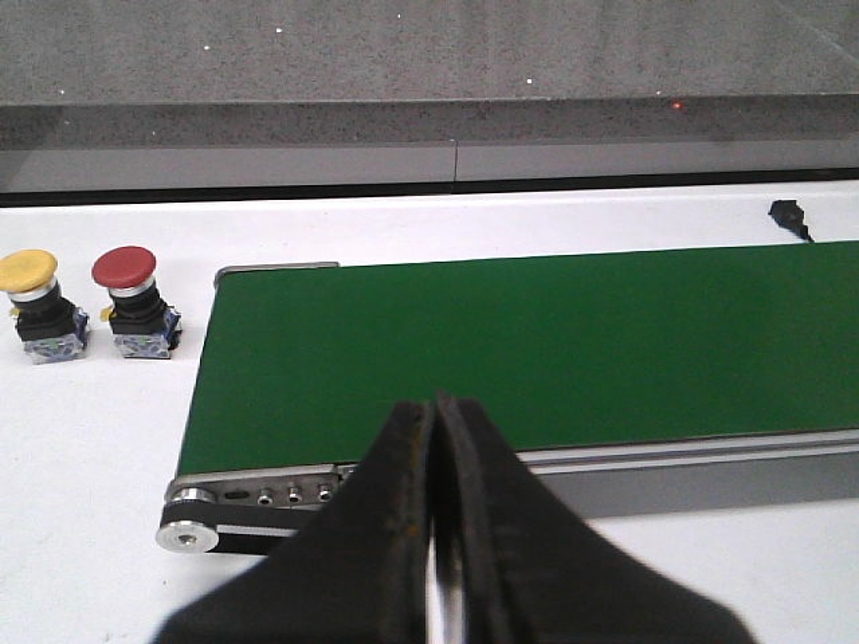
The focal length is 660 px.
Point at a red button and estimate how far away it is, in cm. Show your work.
Pixel: (126, 267)
Edge pixels: (93, 266), (155, 266)
Apparent span = 155 − 93 = 62 px
Physical span ≈ 3.8 cm
Depth = focal length × physical span / apparent span = 660 × 3.8 / 62 = 40.5 cm
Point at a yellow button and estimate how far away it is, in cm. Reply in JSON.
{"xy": [24, 269], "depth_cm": 41.7}
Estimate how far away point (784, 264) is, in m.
0.437
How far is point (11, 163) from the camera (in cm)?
57.0
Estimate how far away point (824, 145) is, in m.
0.618
